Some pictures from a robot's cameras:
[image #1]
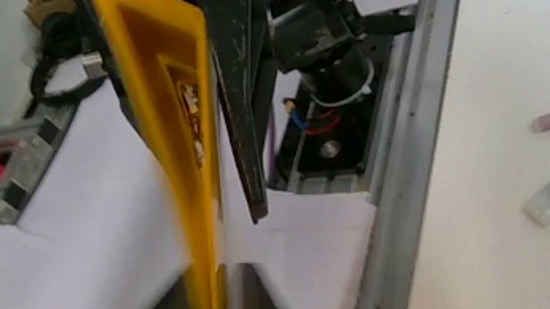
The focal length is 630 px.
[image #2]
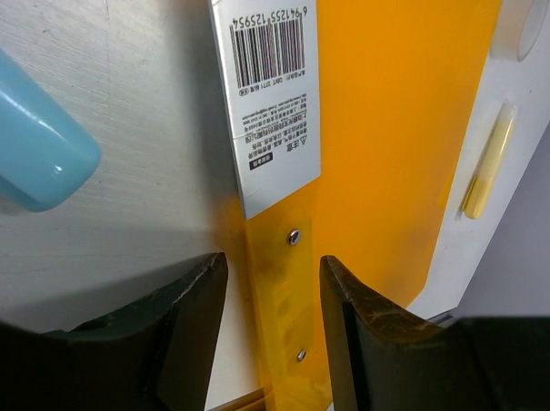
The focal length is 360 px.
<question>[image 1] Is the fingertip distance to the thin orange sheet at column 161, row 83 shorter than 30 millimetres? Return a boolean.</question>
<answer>False</answer>
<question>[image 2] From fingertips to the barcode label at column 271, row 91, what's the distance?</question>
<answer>Roughly 68 millimetres</answer>
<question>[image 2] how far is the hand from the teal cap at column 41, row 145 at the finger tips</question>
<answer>Roughly 93 millimetres</answer>
